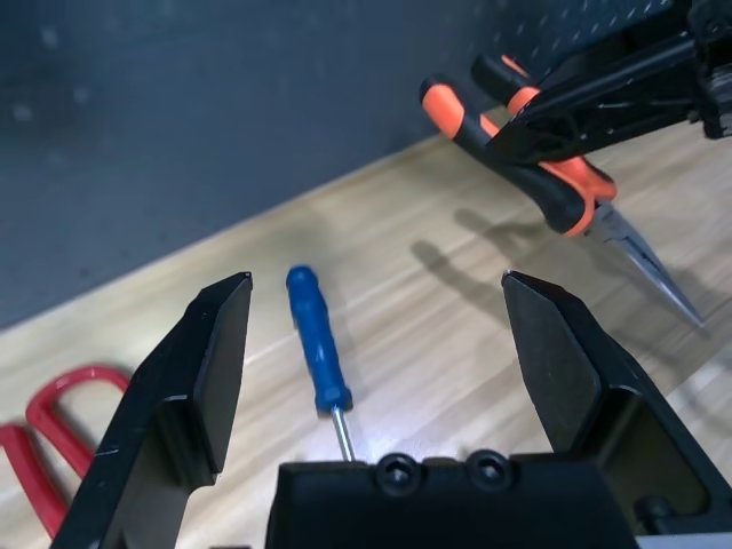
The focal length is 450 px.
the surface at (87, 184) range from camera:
223 millimetres
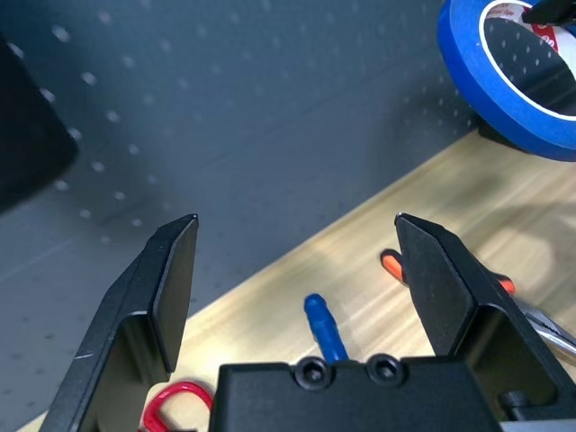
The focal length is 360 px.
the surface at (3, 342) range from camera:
228 millimetres
